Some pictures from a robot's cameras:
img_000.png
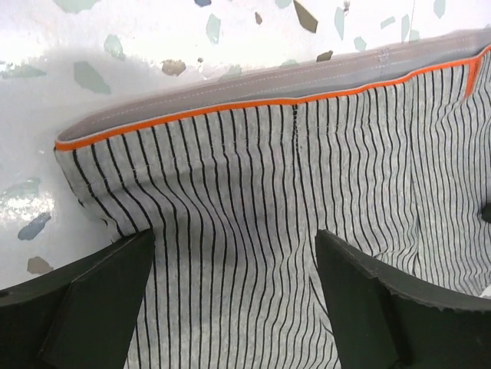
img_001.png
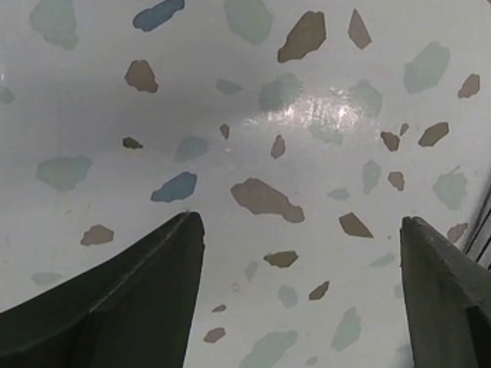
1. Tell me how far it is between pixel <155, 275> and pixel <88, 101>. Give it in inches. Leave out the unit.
3.1
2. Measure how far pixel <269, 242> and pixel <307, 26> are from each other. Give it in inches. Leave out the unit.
3.2
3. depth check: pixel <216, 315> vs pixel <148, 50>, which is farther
pixel <216, 315>
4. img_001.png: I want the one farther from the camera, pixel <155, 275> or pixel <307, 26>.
pixel <307, 26>
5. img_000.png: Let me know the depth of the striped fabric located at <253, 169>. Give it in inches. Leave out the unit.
6.1
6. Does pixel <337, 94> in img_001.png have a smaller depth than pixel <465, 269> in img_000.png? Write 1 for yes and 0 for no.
1
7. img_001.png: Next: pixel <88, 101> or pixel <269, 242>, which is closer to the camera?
pixel <88, 101>
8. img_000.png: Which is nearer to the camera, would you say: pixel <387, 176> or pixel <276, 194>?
pixel <276, 194>
